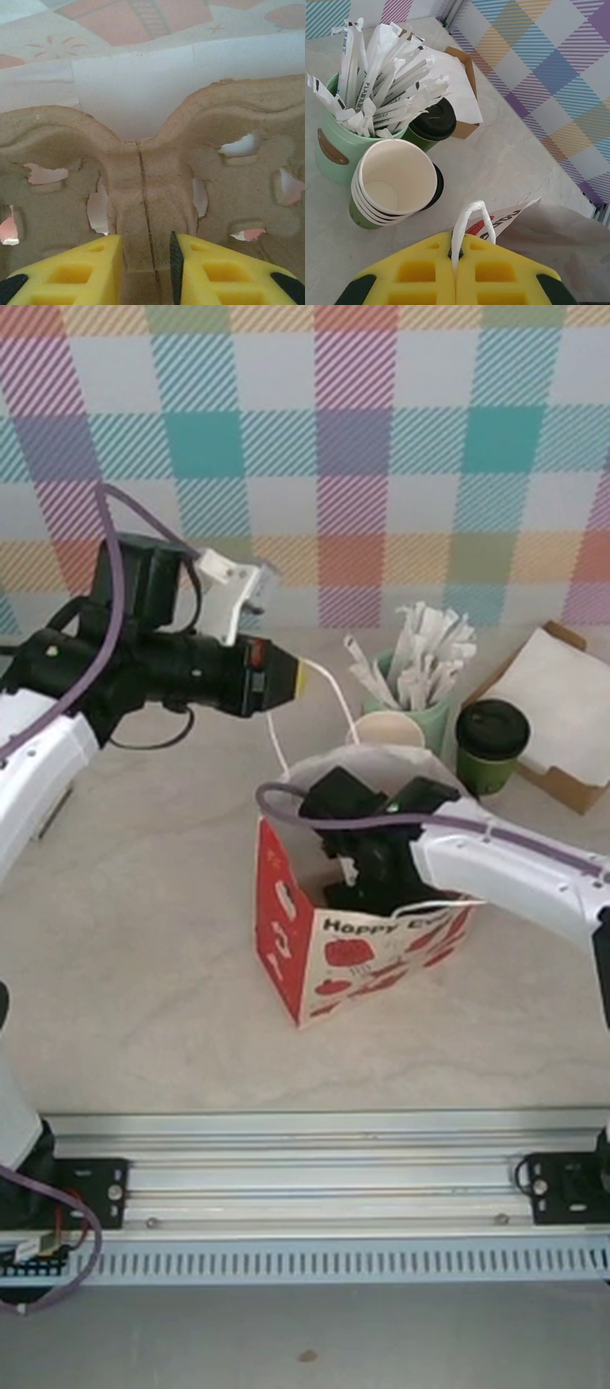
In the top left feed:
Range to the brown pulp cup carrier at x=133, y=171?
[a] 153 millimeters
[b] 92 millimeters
b
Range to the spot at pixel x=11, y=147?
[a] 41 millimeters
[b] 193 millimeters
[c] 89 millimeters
c
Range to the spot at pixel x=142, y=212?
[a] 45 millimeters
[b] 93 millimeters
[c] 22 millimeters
b
